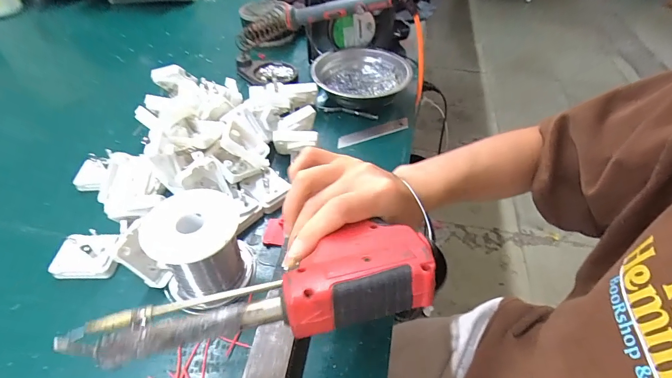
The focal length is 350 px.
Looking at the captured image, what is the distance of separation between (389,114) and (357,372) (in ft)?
1.08

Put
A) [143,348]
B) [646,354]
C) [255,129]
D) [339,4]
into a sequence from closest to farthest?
[143,348] → [646,354] → [255,129] → [339,4]

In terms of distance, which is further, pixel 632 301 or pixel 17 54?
pixel 17 54

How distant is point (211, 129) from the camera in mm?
357

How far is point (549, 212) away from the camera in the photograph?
1.257 feet

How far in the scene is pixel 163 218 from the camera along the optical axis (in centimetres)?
25.4

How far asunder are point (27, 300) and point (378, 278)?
29.0 cm

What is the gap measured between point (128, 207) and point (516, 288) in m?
1.13

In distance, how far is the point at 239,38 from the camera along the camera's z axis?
0.53 metres

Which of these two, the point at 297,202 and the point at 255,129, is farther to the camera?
the point at 255,129

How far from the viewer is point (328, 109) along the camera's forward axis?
1.501ft

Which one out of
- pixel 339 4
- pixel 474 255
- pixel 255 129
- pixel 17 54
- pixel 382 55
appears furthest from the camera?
pixel 474 255

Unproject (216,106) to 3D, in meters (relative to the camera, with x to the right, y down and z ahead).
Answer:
(-0.134, -0.092, 0.395)

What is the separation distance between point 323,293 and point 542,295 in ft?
3.74

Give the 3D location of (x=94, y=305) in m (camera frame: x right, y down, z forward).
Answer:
(-0.192, 0.092, 0.279)

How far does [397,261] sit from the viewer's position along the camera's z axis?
19.0 cm

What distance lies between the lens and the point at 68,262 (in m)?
0.29

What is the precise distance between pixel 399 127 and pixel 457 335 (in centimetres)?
25.8

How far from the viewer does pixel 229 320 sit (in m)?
0.17

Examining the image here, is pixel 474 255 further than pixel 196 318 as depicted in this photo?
Yes

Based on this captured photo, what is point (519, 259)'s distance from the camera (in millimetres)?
1166

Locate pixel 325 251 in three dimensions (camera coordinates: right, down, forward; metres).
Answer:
(-0.006, 0.037, 0.207)

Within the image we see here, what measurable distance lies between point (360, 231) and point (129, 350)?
13.4 centimetres
